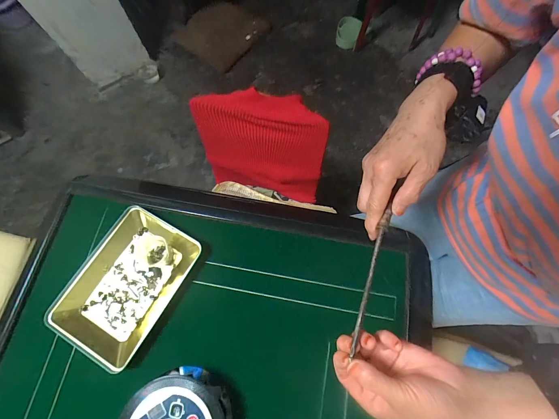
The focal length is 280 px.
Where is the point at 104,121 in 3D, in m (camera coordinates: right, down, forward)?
(-1.017, -0.513, 1.612)

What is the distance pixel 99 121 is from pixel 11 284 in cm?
112.9

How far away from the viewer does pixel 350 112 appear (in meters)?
1.739

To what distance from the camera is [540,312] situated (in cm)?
41.5

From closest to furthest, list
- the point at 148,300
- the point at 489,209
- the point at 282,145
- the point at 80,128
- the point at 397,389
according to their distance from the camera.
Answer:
the point at 397,389 → the point at 489,209 → the point at 148,300 → the point at 282,145 → the point at 80,128

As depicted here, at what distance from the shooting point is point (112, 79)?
165.9cm

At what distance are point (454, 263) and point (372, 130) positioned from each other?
4.309ft

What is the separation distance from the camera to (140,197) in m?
0.688

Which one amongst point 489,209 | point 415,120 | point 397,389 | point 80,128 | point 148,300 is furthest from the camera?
point 80,128

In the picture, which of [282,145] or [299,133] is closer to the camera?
[299,133]

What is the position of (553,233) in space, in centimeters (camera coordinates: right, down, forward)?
(27.4, 2.4, 27.6)

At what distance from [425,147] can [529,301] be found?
0.325 metres

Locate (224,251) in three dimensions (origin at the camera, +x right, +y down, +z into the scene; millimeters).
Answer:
(-130, 99, 650)

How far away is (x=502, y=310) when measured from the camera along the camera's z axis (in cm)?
47.0

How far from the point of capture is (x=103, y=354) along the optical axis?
1.862ft

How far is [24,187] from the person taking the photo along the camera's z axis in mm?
1482

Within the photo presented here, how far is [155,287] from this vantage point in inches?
24.48

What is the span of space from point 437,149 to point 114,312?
0.676 m

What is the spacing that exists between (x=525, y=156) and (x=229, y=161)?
743mm

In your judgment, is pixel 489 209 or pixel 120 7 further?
pixel 120 7

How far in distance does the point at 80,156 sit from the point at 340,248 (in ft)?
5.229

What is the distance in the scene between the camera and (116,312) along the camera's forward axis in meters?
0.604
